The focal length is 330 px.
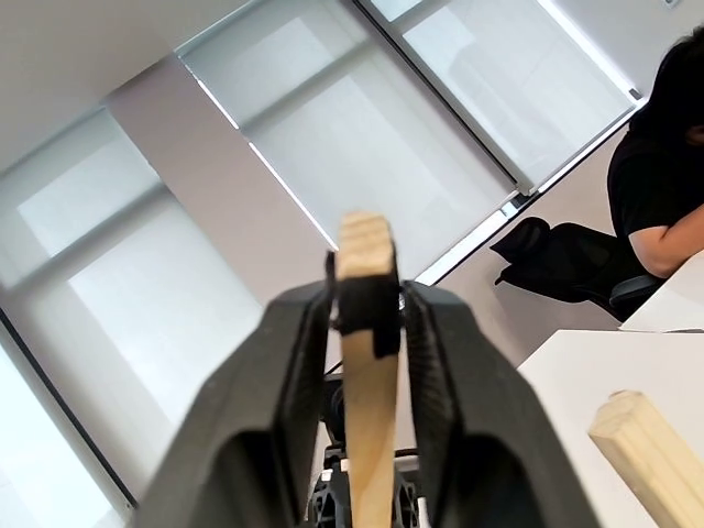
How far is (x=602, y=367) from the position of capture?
2.037 ft

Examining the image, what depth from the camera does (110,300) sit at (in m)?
1.822

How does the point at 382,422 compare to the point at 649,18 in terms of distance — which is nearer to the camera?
the point at 382,422

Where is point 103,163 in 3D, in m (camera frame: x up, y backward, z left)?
(0.660, -1.891, 1.432)

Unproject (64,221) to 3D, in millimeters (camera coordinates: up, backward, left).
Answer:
(325, -1857, 1629)

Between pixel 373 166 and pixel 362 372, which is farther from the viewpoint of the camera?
pixel 373 166

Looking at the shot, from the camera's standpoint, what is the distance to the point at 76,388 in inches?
69.29

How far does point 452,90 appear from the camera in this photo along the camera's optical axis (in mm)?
2077

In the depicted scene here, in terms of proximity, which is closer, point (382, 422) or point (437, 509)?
point (437, 509)

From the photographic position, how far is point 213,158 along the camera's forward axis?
1.733 meters

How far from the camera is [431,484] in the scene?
6.7 cm

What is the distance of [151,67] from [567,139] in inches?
95.98

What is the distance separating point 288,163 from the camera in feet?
6.440

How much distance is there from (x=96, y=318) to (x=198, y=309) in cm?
54.2

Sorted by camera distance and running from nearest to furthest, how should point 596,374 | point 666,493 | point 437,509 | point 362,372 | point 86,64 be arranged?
1. point 437,509
2. point 362,372
3. point 666,493
4. point 596,374
5. point 86,64

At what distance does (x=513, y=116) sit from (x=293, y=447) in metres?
2.480

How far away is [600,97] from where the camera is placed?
2.100m

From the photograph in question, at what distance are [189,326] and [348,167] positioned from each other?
1269 millimetres

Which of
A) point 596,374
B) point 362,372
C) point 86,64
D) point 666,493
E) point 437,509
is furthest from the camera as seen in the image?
point 86,64

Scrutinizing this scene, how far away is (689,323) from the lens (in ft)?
1.826

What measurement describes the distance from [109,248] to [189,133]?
0.776 metres

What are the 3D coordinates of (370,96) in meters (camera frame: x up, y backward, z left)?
(1.119, -2.039, -0.081)

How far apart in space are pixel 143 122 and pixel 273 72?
79.2 cm
